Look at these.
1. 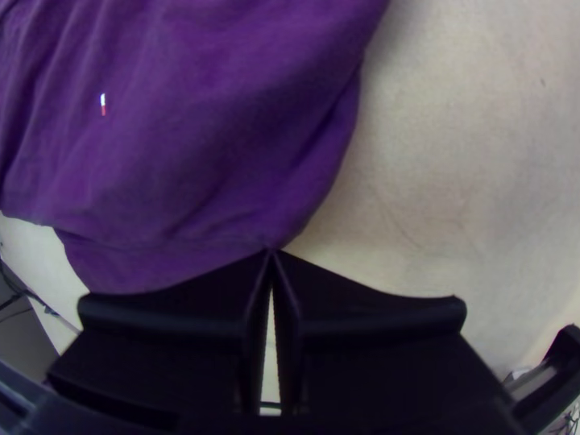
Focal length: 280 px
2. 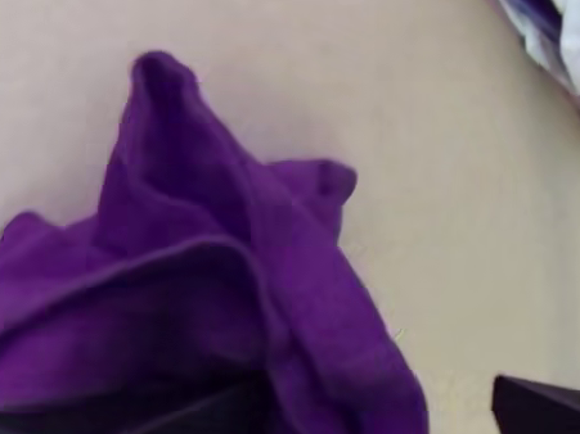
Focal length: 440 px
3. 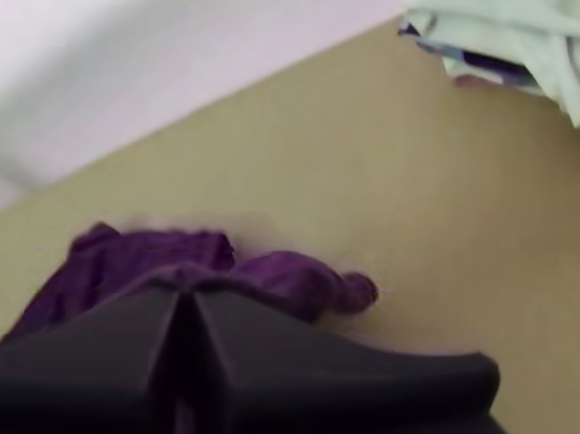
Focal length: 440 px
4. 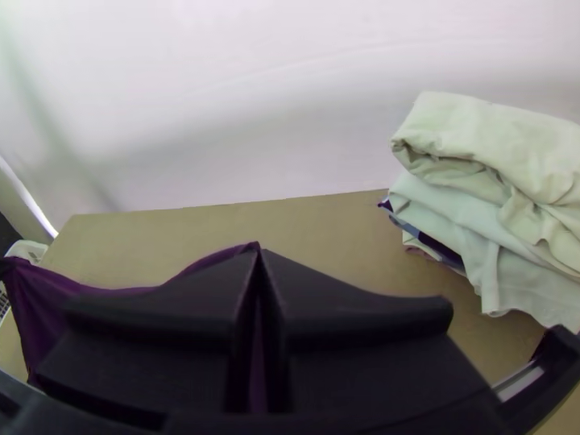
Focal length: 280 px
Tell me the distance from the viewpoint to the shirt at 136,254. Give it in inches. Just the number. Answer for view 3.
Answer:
16.6
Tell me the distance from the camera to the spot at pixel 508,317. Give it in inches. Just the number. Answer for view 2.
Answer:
12.1
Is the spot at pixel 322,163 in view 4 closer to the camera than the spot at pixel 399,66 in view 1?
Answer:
No
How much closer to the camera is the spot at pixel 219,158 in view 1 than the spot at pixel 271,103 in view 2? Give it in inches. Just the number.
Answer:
4.3
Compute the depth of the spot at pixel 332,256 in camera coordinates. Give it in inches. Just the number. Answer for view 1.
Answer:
5.0
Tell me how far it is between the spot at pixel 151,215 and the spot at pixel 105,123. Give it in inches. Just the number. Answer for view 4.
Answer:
9.3
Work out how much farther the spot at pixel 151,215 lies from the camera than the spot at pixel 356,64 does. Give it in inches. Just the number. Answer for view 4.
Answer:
7.7
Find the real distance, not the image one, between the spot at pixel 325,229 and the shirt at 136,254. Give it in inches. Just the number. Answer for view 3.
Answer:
7.4
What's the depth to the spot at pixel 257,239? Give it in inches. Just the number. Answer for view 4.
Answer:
16.6
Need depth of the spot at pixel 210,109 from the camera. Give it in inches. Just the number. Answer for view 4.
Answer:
17.3
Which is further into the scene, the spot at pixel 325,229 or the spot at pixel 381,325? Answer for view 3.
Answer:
spot at pixel 325,229
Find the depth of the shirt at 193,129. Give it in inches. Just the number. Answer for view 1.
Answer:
4.1
